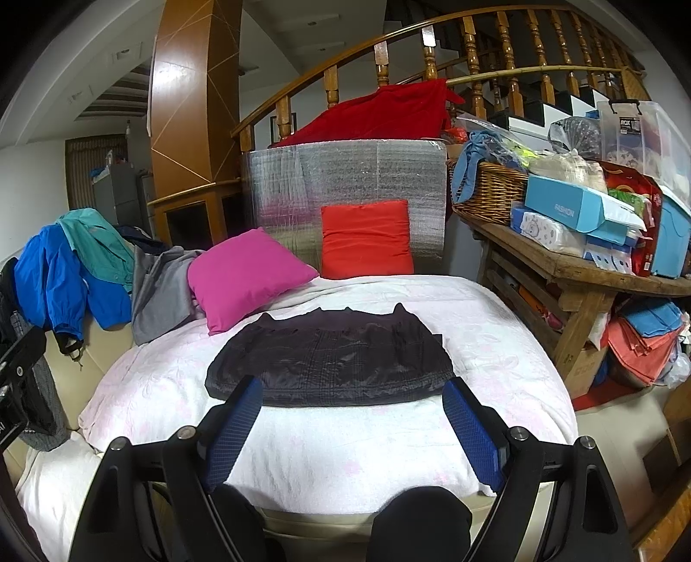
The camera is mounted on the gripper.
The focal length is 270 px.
Q1. Camera-to-red-orange cushion located at <365, 238> range? I need it in mm. Use a full sentence.
A1. The distance from the camera to the red-orange cushion located at <365, 238> comes out to 1111mm.

Q2. distance from camera to the folded dark quilted garment located at <333, 359>? I need it in mm. Use a full sentence.
A2. In camera coordinates, the folded dark quilted garment located at <333, 359> has a depth of 504mm.

Q3. how far away is the red-orange cushion located at <365, 238> from point <294, 231>
I need it in mm. Use a full sentence.
A3. As the crow flies, point <294, 231> to the red-orange cushion located at <365, 238> is 387mm.

